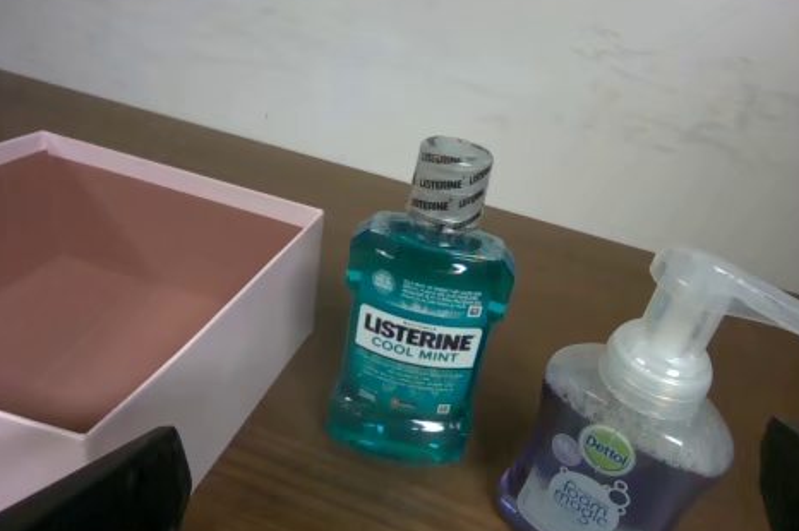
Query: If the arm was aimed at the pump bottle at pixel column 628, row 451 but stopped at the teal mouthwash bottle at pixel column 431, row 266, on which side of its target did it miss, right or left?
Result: left
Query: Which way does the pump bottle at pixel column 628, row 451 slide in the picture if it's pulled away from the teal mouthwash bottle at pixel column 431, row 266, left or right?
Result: right
